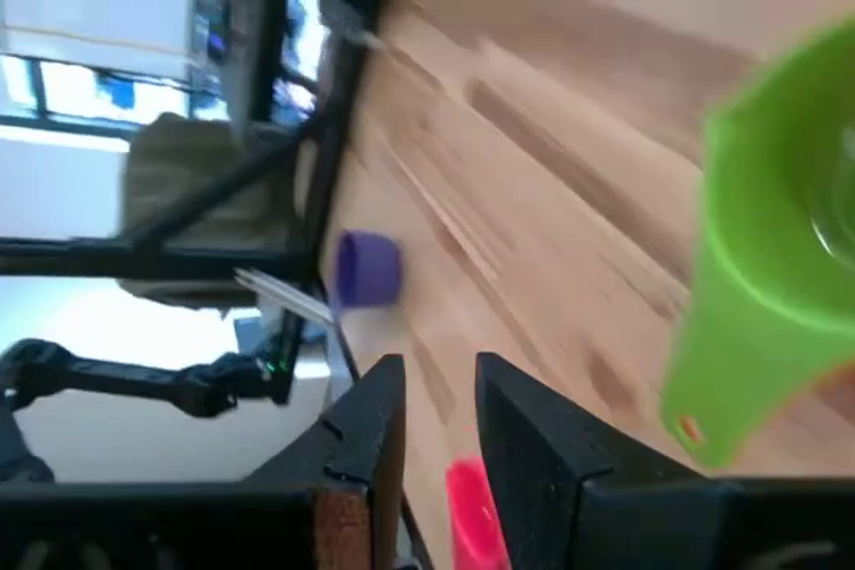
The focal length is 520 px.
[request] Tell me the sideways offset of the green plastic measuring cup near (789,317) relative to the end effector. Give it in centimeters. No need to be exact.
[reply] Estimate: 10 cm to the right.
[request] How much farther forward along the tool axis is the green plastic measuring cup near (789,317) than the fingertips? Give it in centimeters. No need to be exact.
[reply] I'd say 3 cm.
